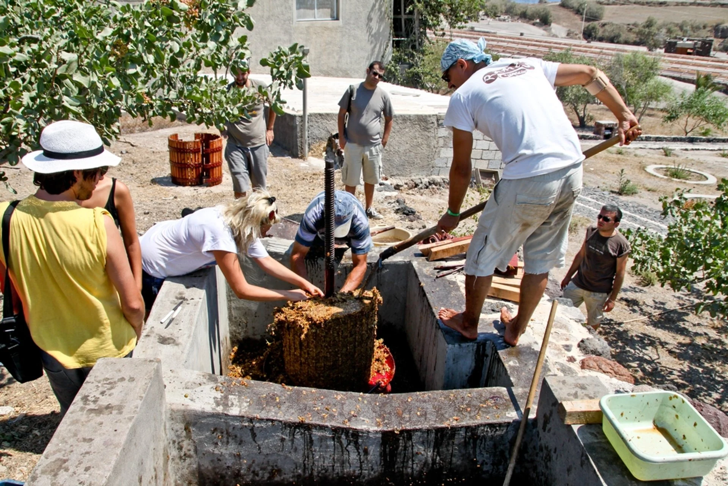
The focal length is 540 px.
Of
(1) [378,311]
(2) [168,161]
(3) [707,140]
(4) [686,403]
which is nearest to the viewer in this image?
(4) [686,403]

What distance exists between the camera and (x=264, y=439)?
8.16 feet

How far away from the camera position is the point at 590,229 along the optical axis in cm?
523

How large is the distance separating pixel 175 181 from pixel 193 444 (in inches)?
249

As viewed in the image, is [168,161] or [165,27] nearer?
[165,27]

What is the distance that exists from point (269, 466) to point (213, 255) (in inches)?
47.0

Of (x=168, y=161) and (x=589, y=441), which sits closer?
(x=589, y=441)

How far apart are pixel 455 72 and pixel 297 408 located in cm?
205

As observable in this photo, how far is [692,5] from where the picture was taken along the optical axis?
58062 millimetres

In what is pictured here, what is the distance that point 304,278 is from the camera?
13.5 ft

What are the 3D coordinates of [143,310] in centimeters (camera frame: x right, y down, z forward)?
(-107, 33, 261)

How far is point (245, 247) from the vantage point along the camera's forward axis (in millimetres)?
3143

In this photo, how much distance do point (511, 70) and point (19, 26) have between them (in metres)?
2.64

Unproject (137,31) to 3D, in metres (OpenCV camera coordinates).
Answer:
(-1.33, -1.24, 3.17)

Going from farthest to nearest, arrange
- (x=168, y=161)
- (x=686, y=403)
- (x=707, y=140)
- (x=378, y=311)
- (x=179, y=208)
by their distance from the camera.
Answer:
1. (x=707, y=140)
2. (x=168, y=161)
3. (x=179, y=208)
4. (x=378, y=311)
5. (x=686, y=403)

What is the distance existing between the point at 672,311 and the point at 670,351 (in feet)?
3.56

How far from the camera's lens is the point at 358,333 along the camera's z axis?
341 cm

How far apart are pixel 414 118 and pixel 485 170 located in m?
1.60

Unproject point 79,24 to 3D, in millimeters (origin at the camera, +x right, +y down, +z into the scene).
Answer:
(-1578, -1210, 2994)

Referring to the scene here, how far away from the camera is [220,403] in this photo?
2.46m

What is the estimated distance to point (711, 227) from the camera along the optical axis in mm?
4461

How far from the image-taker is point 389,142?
29.8ft

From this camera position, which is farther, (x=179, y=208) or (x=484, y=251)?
(x=179, y=208)
